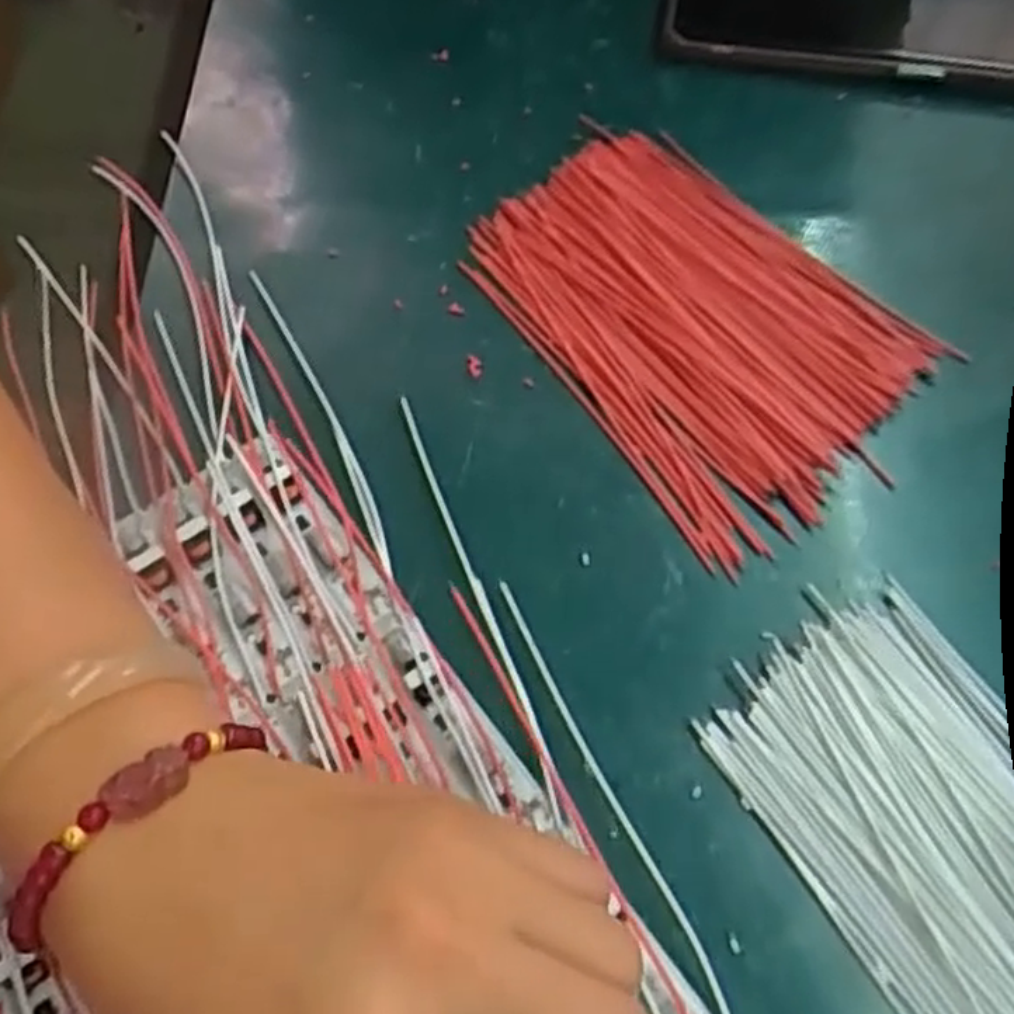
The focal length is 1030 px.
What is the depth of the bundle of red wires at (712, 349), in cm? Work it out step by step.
Edges: (585, 143), (886, 483)
Real size ~ 15.3 cm
Size in the image = sqrt((886 - 585)**2 + (483 - 143)**2) = 454 px
Depth = focal length * real size / size in the image = 1030 * 15.3 / 454 = 34.7 cm
